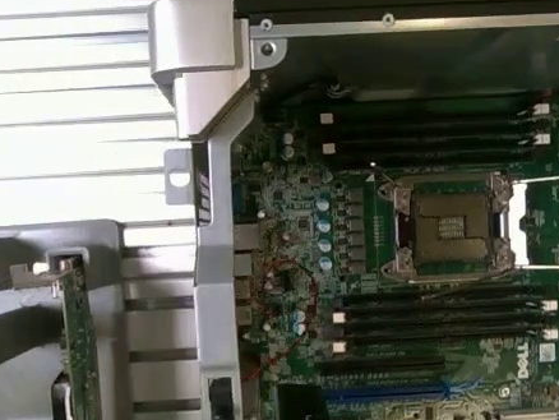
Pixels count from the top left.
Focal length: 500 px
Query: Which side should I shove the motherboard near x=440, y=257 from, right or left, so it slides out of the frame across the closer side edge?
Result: Left
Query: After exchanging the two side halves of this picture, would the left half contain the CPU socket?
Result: Yes
